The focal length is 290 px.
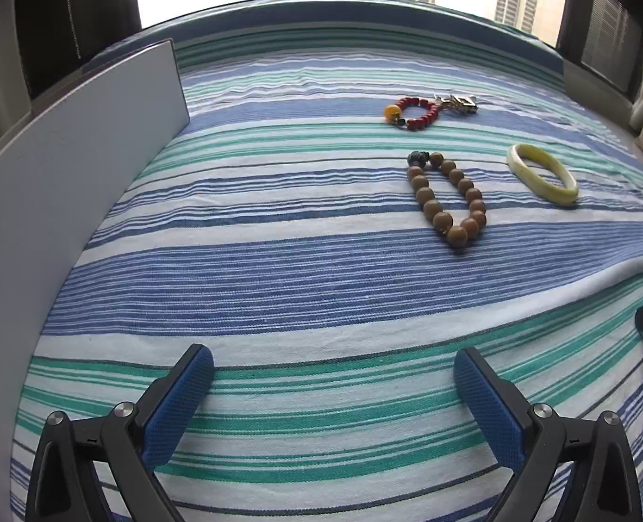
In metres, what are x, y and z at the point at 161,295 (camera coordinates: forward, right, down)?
(0.131, -0.083, 0.017)

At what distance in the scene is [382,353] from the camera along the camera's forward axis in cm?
11.3

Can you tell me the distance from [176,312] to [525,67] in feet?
2.804

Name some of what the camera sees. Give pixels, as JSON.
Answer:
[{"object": "pale grey board", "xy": [58, 184]}, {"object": "wooden bead bracelet", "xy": [449, 200]}]

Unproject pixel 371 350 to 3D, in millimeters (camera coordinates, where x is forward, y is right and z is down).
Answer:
(114, 21, 37)

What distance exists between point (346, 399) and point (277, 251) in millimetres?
81

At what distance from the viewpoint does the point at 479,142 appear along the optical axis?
224 millimetres

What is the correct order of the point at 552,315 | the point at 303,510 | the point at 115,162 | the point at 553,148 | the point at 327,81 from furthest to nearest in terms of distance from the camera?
the point at 327,81
the point at 553,148
the point at 115,162
the point at 552,315
the point at 303,510

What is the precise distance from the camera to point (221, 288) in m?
0.134

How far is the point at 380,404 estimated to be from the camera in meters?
0.100

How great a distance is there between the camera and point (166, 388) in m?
0.078

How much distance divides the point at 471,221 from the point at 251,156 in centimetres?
16.1

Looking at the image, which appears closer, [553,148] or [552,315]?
[552,315]

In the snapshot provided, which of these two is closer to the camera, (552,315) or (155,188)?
(552,315)

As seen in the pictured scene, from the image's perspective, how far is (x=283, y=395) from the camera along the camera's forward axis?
0.103m

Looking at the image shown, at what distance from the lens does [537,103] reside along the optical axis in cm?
34.8

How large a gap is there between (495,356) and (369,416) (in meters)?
0.064

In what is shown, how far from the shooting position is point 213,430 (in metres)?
0.093
